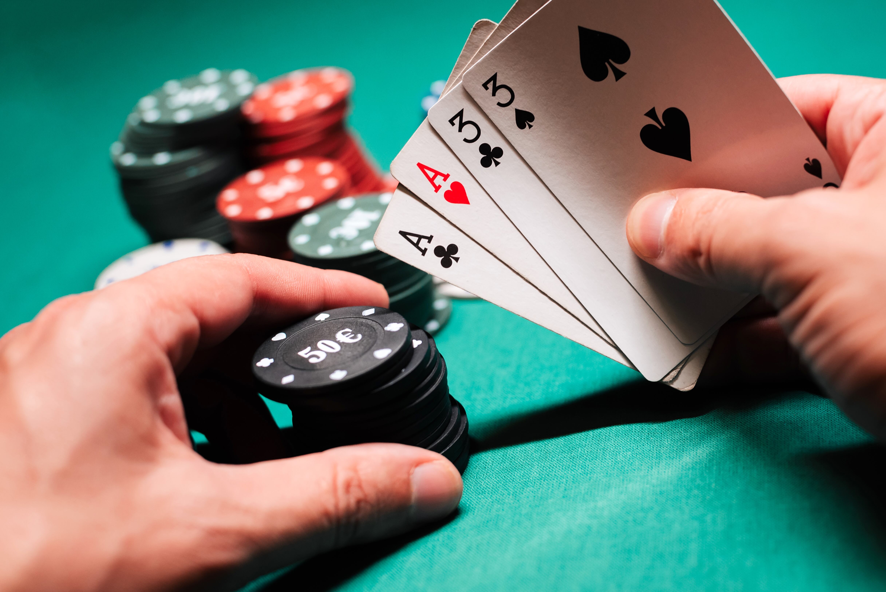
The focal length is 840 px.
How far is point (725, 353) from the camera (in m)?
0.196
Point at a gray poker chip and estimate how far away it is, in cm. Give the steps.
Position in the image: (330, 351)
Endpoints: (254, 374), (408, 328)
Size in the image = sqrt((408 - 254)**2 + (374 - 328)**2) = 161 px
Real size ~ 3.4 cm
Distance = focal length * real size / size in the image = 840 * 3.4 / 161 = 17.7 cm
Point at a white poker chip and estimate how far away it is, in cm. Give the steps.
Position in the image: (157, 258)
Endpoints: (98, 276), (215, 242)
Size in the image = sqrt((215 - 98)**2 + (276 - 242)**2) = 122 px
Real size ~ 4.3 cm
Distance = focal length * real size / size in the image = 840 * 4.3 / 122 = 29.6 cm
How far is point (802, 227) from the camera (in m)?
0.150
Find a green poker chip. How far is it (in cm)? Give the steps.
Position in the image: (340, 230)
Endpoints: (290, 247), (390, 200)
Size in the image = sqrt((390 - 290)**2 + (247 - 200)**2) = 110 px
Real size ~ 3.3 cm
Distance = focal length * real size / size in the image = 840 * 3.3 / 110 = 25.2 cm
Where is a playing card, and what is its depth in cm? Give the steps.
Position in the image: (557, 236)
Endpoints: (440, 100), (669, 369)
Size in the image = sqrt((669 - 440)**2 + (369 - 100)**2) = 353 px
Real size ~ 8.0 cm
Distance = focal length * real size / size in the image = 840 * 8.0 / 353 = 19.0 cm
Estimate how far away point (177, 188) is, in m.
0.314
